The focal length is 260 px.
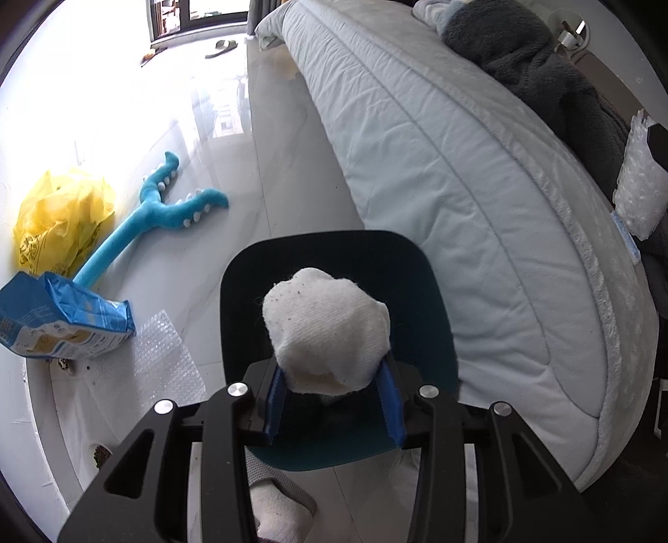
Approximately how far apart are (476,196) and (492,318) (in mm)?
107

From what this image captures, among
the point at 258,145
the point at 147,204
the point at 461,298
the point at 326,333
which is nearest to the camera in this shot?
the point at 326,333

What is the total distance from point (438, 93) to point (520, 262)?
188mm

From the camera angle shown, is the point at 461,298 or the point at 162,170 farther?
the point at 162,170

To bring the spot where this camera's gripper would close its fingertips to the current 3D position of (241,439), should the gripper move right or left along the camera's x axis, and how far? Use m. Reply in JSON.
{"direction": "left", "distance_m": 0.026}

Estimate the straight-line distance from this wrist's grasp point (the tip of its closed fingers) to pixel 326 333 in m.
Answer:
0.039

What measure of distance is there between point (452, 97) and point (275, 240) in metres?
0.232

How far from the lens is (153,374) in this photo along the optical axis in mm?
399

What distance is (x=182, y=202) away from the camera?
1.680ft

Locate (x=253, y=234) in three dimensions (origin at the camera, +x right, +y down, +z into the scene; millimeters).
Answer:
(-176, -95, 554)

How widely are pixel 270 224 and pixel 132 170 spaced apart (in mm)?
508

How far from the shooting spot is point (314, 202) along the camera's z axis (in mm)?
613

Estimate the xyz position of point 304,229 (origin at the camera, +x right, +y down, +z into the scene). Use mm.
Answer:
(-63, -109, 581)

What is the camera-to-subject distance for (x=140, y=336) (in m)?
0.421

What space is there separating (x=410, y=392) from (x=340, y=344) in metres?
0.032

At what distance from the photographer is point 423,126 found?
8.97 inches

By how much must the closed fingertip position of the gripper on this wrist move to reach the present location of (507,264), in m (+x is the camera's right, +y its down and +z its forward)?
(0.143, -0.045, 0.044)

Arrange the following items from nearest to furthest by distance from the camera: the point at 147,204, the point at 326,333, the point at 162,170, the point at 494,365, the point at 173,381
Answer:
the point at 326,333 < the point at 494,365 < the point at 173,381 < the point at 147,204 < the point at 162,170

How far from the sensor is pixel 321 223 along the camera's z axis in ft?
1.953

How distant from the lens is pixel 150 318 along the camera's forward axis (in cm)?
43.9

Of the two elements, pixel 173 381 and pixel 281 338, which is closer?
pixel 281 338

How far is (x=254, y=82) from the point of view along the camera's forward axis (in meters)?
0.798

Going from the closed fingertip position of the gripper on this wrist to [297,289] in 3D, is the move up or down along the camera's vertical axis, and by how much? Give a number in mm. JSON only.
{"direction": "up", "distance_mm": 30}

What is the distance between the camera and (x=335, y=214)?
0.611m

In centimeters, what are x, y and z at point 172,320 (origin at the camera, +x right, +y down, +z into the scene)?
(-32.7, 8.9, 45.0)

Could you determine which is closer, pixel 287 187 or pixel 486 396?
pixel 486 396

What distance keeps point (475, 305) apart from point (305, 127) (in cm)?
74.8
